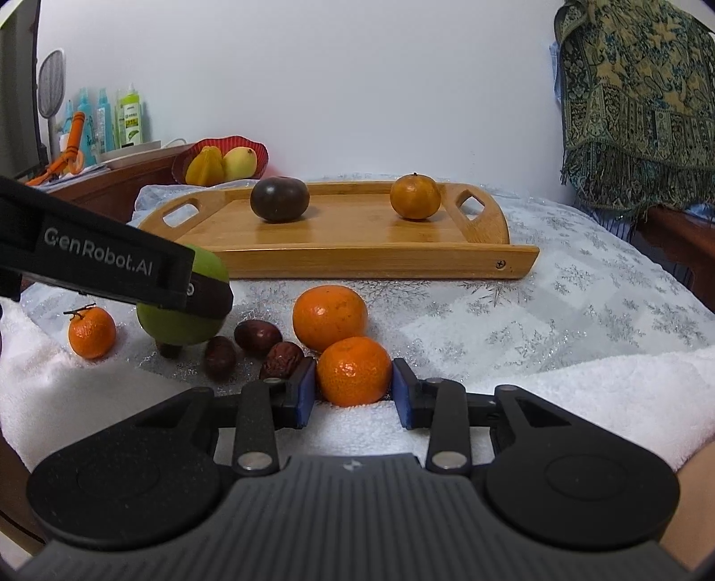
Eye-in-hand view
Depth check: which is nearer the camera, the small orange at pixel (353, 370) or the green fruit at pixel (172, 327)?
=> small orange
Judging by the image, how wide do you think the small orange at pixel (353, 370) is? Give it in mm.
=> 30
